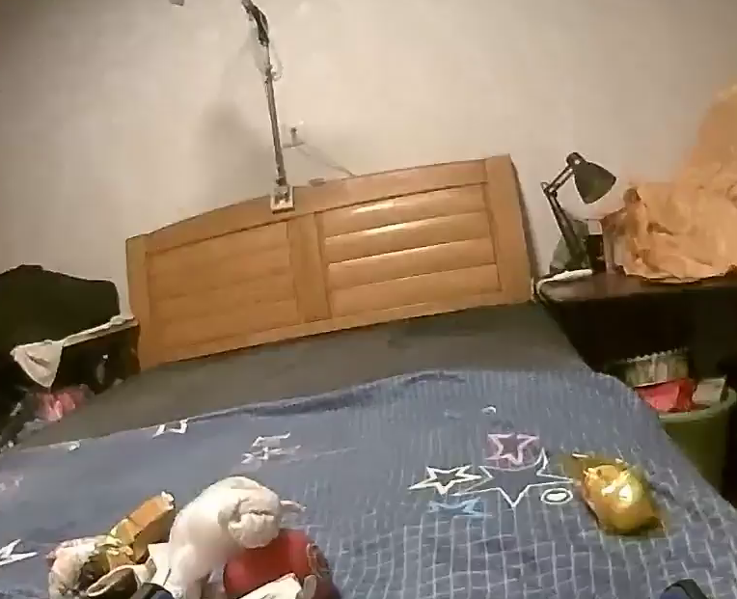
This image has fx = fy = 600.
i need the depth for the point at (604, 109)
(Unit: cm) 200.2 cm
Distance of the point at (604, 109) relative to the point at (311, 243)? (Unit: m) 1.184 m
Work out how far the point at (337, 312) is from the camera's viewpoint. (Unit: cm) 212.4 cm
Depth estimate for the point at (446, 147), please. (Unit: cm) 211.2 cm
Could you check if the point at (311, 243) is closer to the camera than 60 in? Nope
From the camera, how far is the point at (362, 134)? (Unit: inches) 85.0 in
